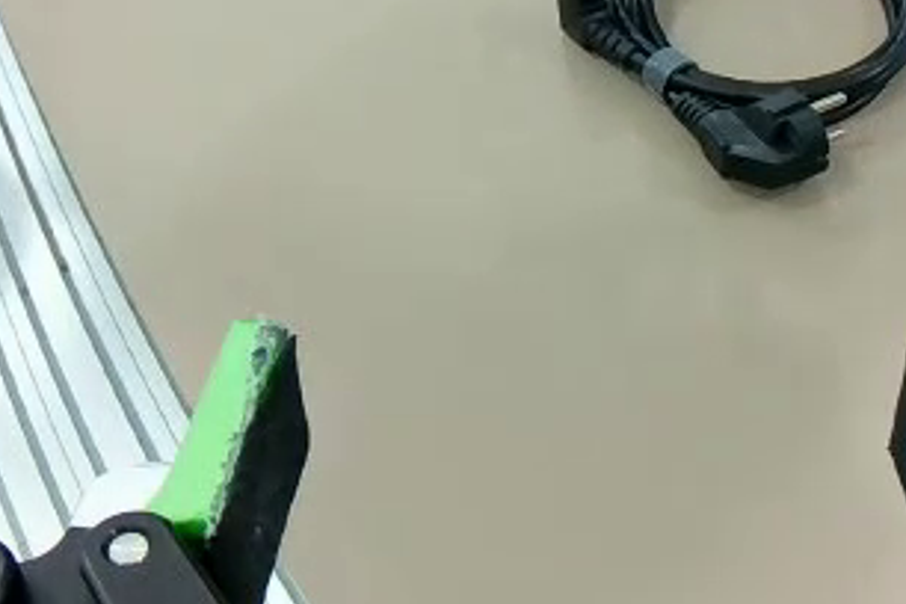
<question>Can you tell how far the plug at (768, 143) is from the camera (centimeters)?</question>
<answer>41.3 cm</answer>
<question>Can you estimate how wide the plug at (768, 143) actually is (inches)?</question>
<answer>1.3 in</answer>
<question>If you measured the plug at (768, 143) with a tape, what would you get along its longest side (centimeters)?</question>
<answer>4.9 cm</answer>
